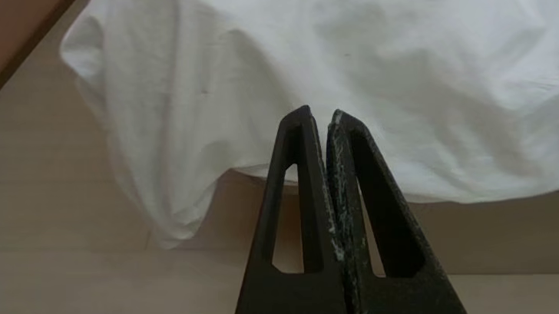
Who is nearer to the camera, point (x=530, y=199) or the duvet at (x=448, y=24)? the duvet at (x=448, y=24)
Who is nearer to the camera, point (x=64, y=152) or point (x=331, y=61)? point (x=331, y=61)
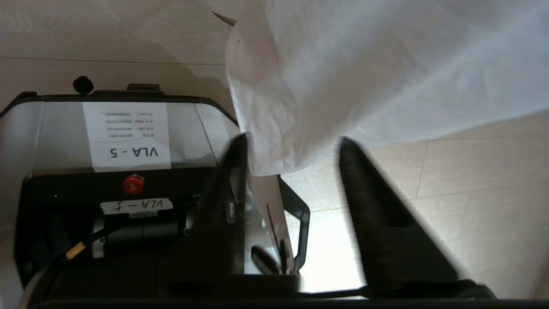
Who is nearer to the camera, point (x=109, y=140) or point (x=163, y=37)? point (x=109, y=140)
Who is nearer to the camera, point (x=59, y=186) or point (x=20, y=16)? point (x=59, y=186)
